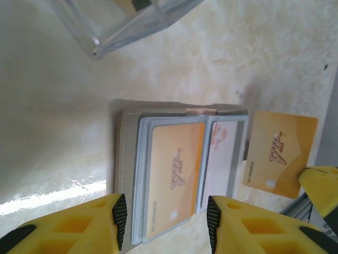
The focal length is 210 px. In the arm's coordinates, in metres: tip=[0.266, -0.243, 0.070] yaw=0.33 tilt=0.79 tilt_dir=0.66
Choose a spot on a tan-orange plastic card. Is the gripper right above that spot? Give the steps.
Tan-orange plastic card: pixel (278, 154)
Going straight down, the gripper lands at: (107, 167)
Offset right in the image ~ 0.164 m
Offset up in the image ~ -0.017 m (measured parallel to the ground, though from here the point appears above the landing spot)
Image right, in the arm's axes = (cos(yaw), sin(yaw)) = (cos(0.33), sin(0.33)) = (0.946, 0.324)
Image up, in the arm's axes = (-sin(yaw), cos(yaw)) = (-0.324, 0.946)
Move = offset right * image right + offset up * image up = 0.164 * (0.946, 0.324) + (-0.017) * (-0.324, 0.946) = (0.161, 0.037) m
Target = tip + move = (0.266, -0.243) + (0.161, 0.037) = (0.427, -0.206) m
Distance to move = sqrt(0.161**2 + 0.037**2) = 0.165 m
Lined up (within 0.02 m)? 0.165 >= 0.02, so no
